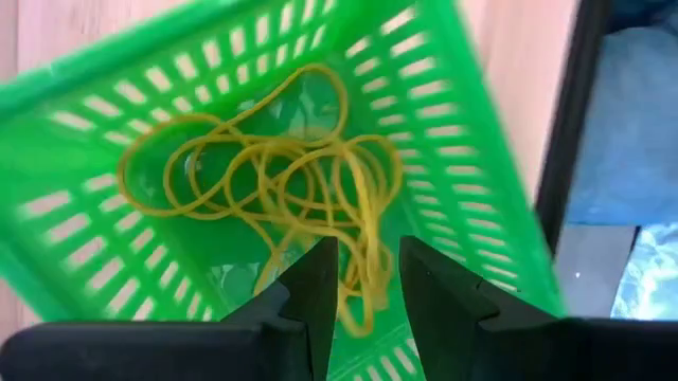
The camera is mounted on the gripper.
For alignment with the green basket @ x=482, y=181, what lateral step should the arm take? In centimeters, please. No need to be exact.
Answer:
Right by 3 cm
